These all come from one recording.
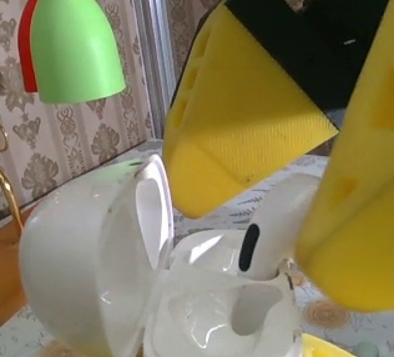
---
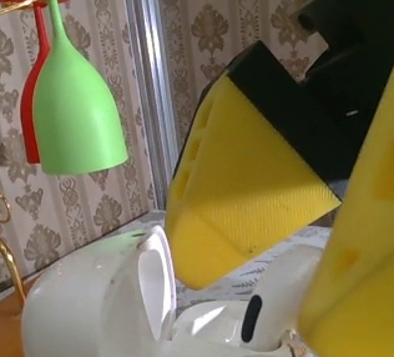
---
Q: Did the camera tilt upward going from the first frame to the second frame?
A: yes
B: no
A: A
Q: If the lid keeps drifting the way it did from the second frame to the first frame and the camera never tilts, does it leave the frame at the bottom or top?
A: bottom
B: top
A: B
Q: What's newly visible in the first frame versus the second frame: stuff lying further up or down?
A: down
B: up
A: A
